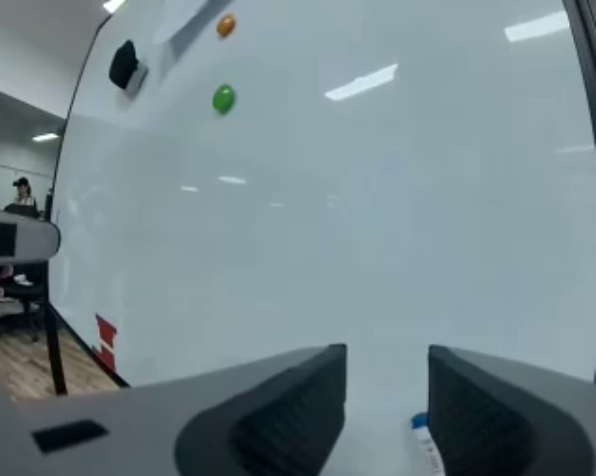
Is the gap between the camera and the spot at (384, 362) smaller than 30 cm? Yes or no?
yes
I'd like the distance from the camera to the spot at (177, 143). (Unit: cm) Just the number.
35.3
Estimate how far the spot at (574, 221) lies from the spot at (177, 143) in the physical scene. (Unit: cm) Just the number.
40.9
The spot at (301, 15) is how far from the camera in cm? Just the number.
25.0
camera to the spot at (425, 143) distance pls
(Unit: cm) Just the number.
17.4
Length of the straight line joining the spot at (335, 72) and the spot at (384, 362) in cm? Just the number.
23.6
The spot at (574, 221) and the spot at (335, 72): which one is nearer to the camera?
spot at (574, 221)
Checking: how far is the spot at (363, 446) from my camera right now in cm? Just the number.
19.7
